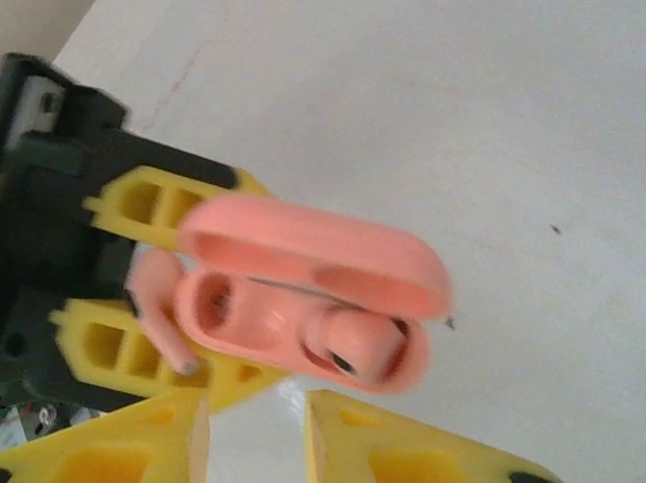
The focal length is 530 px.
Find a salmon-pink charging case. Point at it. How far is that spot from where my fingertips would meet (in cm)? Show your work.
Where the fingertips would meet: at (257, 413), depth ≈ 9.4 cm
Salmon-pink charging case: at (298, 290), depth ≈ 12.4 cm
Ahead = object depth - fingertip depth = 12.4 - 9.4 = 3.0 cm
Right of the fingertips ≈ 1.0 cm
Down from the fingertips ≈ -1.8 cm
Total distance = √(ahead² + right² + down²) = √(3.0² + 1.0² + (-1.8)²) = 3.6 cm
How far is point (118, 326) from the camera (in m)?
0.133
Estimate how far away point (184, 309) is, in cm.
12.8
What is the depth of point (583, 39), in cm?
26.3
